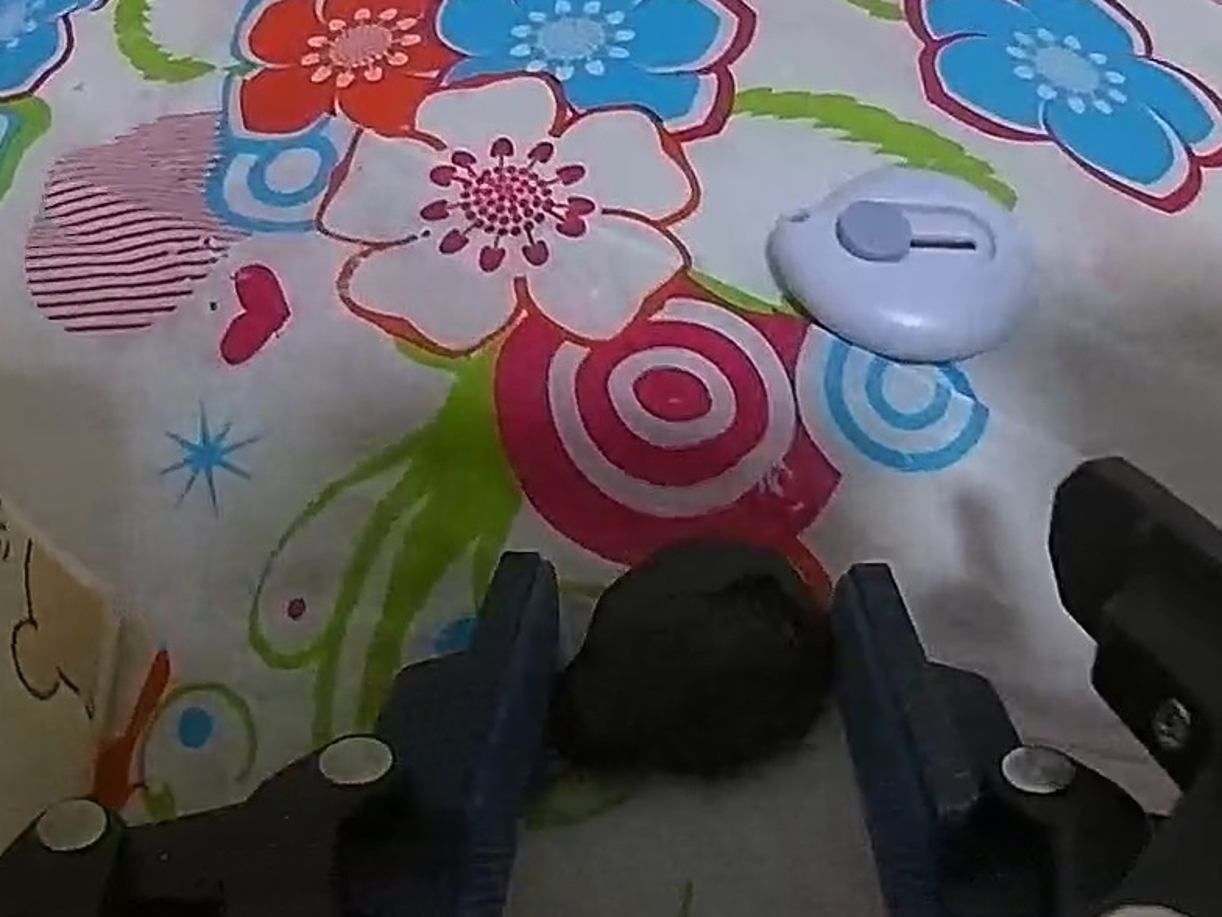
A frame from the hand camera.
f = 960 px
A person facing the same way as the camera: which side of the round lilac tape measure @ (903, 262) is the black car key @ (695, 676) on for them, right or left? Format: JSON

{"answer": "left"}

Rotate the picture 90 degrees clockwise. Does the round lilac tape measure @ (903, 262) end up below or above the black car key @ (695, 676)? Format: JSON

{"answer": "below"}

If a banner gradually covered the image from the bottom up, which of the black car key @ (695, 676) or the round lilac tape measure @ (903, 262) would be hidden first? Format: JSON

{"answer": "the black car key"}

